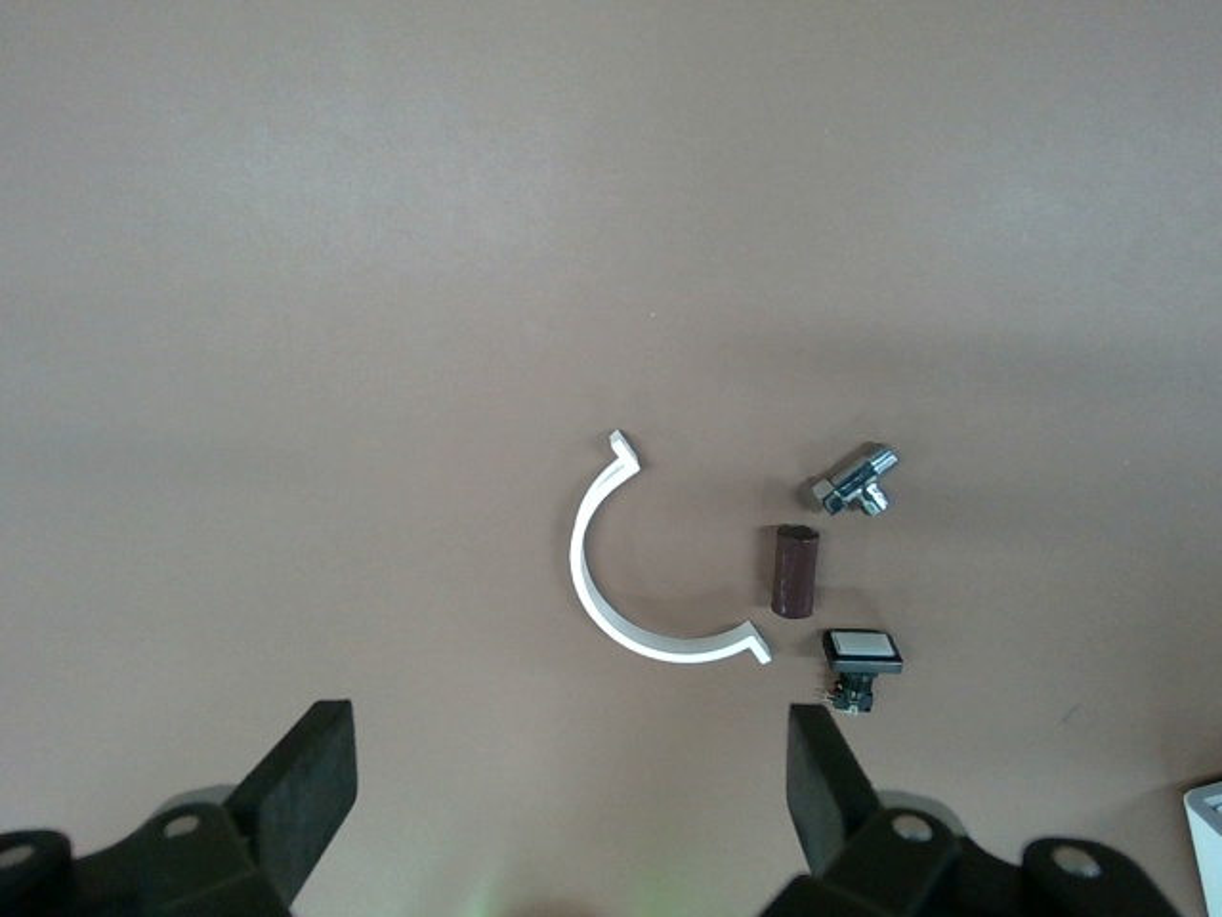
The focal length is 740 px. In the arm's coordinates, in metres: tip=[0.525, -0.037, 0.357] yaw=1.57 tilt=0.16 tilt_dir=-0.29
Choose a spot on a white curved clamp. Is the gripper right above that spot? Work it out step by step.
White curved clamp: pixel (594, 602)
Where the gripper would land: (624, 435)
Gap right in the image ≈ -0.024 m
Gap up in the image ≈ -0.120 m
Image right, in the arm's axes = (cos(yaw), sin(yaw)) = (cos(1.57), sin(1.57)) = (0.001, 1.000)
Image up, in the arm's axes = (-sin(yaw), cos(yaw)) = (-1.000, 0.001)
Move = gap right × image right + gap up × image up = -0.024 × (0.001, 1.000) + (-0.120) × (-1.000, 0.001) = (0.120, -0.024) m
Goal = tip + move = (0.525, -0.037) + (0.120, -0.024) = (0.645, -0.061) m
Length of the move = √(0.120² + (-0.024)²) = 0.122 m
Lined up (within 0.02 m)? 0.122 ≥ 0.02, so no
